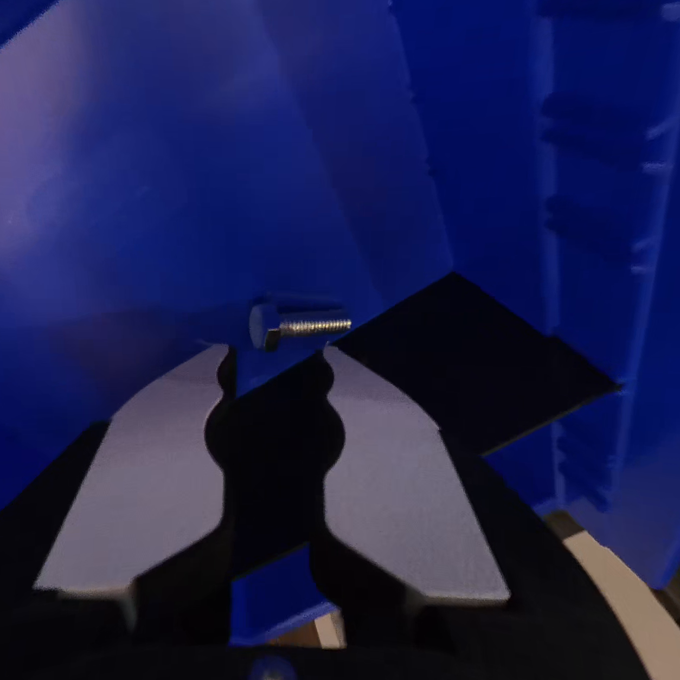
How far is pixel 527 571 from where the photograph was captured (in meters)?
0.068

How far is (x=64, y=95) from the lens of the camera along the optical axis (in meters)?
0.108

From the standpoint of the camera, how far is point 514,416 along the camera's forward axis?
0.448ft

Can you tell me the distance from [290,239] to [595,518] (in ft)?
0.626

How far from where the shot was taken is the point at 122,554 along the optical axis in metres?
0.059

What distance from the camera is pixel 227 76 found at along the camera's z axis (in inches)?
4.74

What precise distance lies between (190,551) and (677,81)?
0.336 feet

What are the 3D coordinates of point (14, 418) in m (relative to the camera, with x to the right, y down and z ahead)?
(-0.129, 0.032, 0.151)

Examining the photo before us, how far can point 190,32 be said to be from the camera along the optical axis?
0.112 metres

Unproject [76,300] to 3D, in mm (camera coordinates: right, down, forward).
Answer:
(-90, -12, 137)

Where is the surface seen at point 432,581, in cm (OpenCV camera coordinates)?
(1.3, 3.6, 6.4)

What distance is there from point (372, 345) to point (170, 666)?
140 mm

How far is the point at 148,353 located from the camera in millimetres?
158

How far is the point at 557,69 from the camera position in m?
0.095

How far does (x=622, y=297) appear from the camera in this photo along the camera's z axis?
4.52 inches
